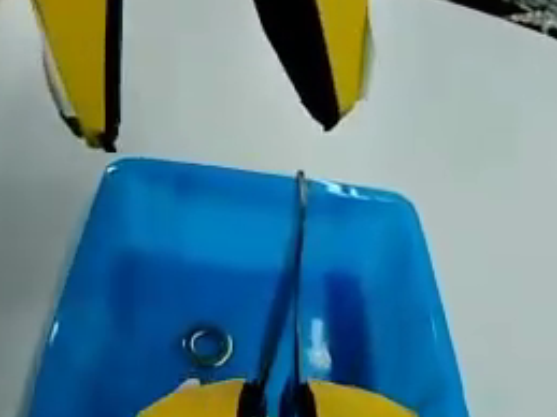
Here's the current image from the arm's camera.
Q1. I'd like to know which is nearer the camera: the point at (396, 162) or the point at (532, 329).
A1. The point at (532, 329).

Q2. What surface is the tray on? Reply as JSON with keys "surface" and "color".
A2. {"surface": "flat tabletop", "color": "white"}

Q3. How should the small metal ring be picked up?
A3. Pinch it by its rim

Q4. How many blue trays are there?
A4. One

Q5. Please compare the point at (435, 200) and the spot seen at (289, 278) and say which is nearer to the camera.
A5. The spot seen at (289, 278).

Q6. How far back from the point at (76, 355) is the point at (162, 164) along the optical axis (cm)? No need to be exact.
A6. 4 centimeters.

